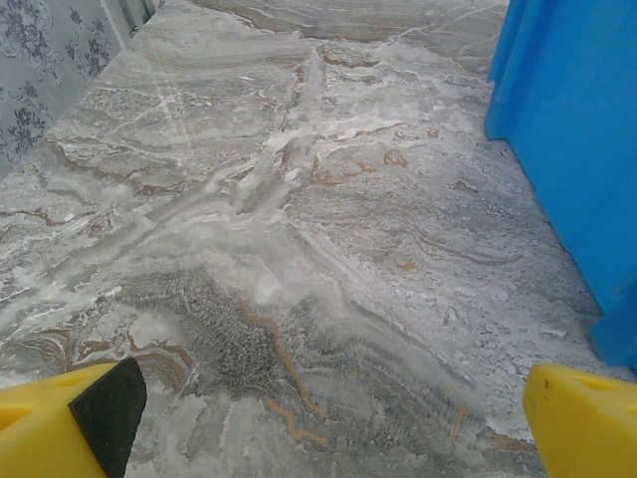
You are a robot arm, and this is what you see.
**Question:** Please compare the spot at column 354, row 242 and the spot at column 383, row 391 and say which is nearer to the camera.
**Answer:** the spot at column 383, row 391

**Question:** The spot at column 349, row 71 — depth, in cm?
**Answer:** 29.0 centimeters

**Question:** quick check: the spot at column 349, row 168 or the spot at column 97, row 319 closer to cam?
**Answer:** the spot at column 97, row 319

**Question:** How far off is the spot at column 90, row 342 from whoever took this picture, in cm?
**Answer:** 16.9 centimeters

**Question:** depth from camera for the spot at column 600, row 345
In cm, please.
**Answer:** 15.2 centimeters

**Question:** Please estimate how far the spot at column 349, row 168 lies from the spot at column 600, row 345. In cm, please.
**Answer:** 14.5 centimeters

